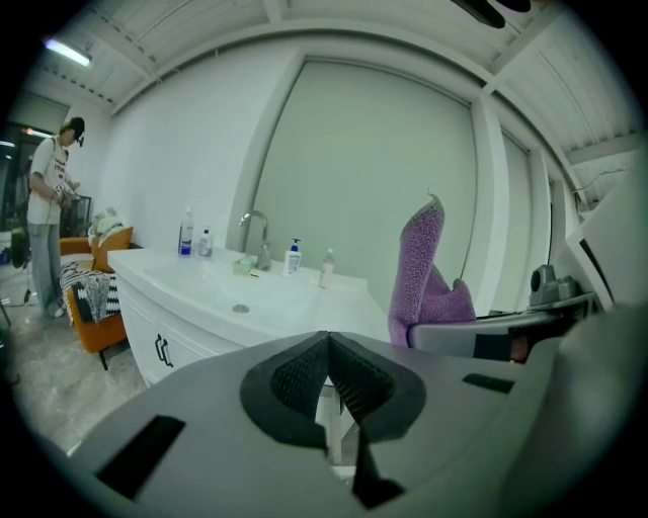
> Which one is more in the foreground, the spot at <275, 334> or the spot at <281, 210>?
Should be the spot at <275, 334>.
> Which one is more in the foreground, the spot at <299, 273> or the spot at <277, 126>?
Should be the spot at <299, 273>.
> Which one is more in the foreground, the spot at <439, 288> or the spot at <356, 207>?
Should be the spot at <439, 288>.
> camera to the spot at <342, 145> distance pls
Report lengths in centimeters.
It's roughly 81.8cm from the lens.
